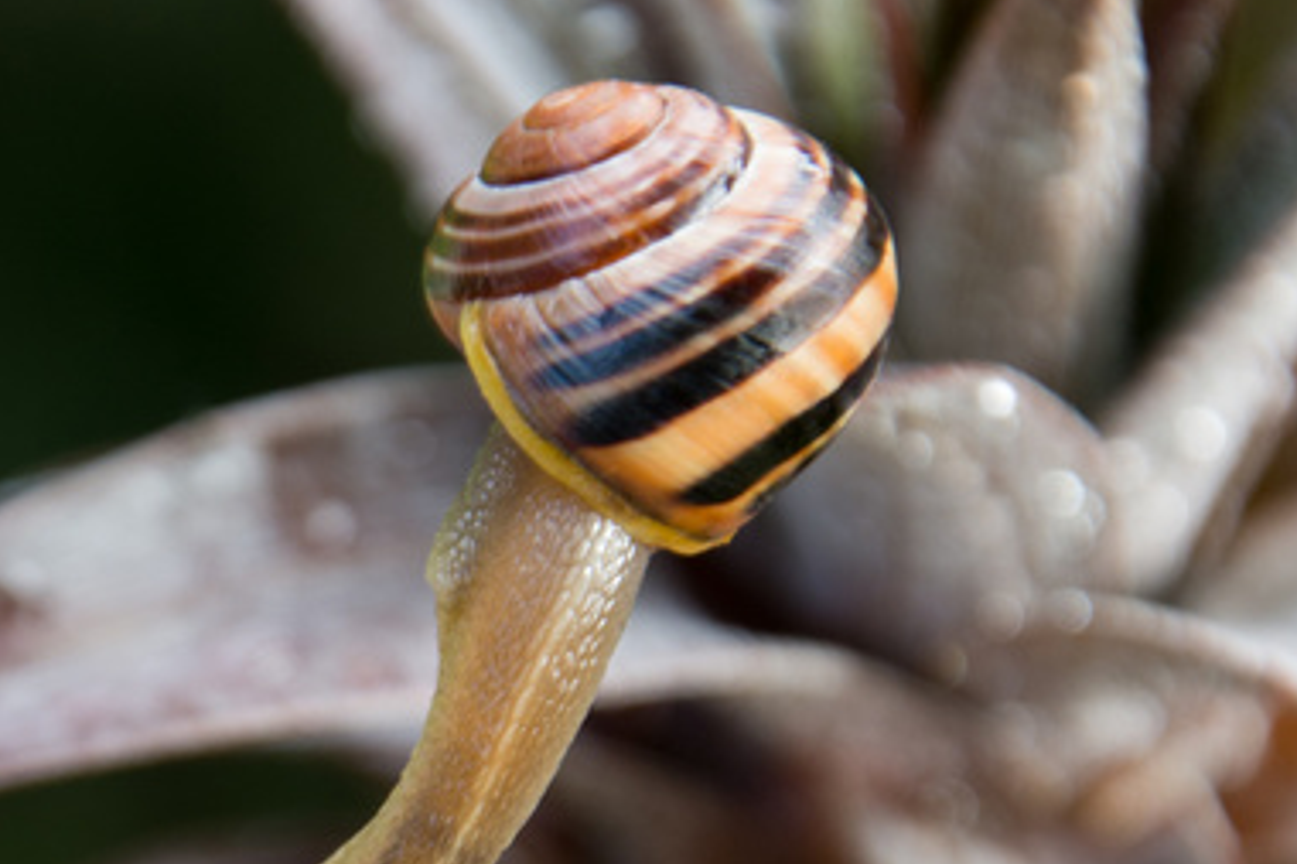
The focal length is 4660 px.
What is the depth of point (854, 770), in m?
0.239
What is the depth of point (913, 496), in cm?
22.9
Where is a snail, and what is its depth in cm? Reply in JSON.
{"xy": [540, 558], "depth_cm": 20.7}
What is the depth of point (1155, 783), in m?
0.238
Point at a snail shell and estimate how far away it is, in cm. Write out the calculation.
Position in the image: (663, 302)
Edge pixels: (493, 148), (824, 438)
Size in pixels = √((824 - 493)² + (438 - 148)²) = 440 px
Real size ≈ 1.8 cm
Distance from the camera = focal length · real size / size in pixels = 4660 · 1.8 / 440 = 19.1 cm
